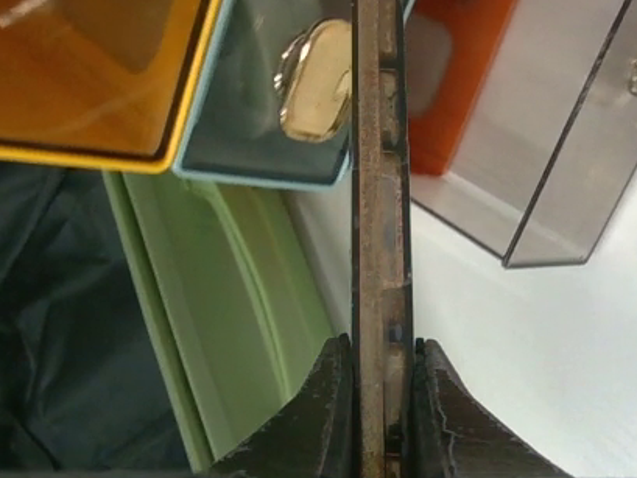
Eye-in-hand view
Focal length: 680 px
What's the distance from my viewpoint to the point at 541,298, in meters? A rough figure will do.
Approx. 0.29 m.

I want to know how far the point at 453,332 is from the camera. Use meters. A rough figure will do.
Approx. 0.32 m.

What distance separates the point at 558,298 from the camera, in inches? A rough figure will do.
Approx. 11 in.

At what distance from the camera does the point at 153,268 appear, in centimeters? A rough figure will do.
Approx. 29 cm.

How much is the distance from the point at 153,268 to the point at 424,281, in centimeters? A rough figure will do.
Approx. 13 cm.

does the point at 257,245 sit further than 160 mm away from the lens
Yes.

